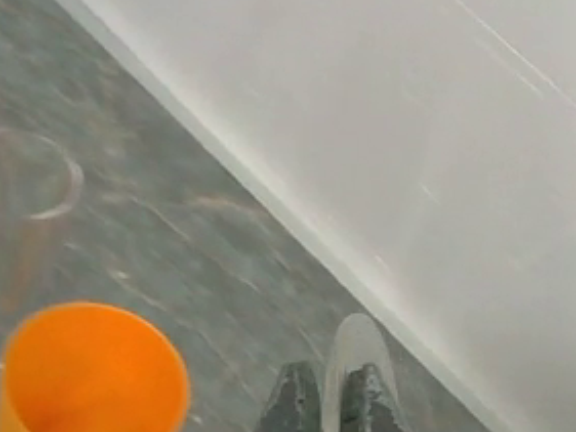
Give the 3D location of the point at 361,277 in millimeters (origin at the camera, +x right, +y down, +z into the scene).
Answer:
(63, 52, 734)

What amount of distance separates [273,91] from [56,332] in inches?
14.67

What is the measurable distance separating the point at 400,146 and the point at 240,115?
161 millimetres

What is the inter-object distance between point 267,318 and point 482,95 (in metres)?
0.23

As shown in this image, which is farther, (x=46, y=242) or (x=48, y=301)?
(x=48, y=301)

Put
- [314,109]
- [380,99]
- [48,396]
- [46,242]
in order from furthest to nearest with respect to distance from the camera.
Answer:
[314,109] → [380,99] → [48,396] → [46,242]

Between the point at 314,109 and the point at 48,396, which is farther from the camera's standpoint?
the point at 314,109

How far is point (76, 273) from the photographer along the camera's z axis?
2.084 ft

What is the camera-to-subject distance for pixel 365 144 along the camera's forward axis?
2.295 feet

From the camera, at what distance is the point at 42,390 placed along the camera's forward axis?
43.3cm

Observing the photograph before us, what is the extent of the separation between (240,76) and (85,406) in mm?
379

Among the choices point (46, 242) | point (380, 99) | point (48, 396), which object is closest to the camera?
point (46, 242)

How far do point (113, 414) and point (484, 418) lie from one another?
0.35 m

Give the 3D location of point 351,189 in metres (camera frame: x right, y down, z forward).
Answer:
(0.053, -0.021, 0.725)

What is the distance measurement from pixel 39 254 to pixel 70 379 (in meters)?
0.07

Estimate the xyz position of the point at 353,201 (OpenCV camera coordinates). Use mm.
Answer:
(55, -11, 728)

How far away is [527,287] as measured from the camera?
0.65 metres

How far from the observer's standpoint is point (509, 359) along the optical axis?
0.68 m

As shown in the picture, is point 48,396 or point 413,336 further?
point 413,336

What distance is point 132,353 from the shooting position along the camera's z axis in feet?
1.41

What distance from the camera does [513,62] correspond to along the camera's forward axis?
0.60m

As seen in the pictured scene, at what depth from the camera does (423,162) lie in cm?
67.2

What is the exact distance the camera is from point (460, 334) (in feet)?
2.31
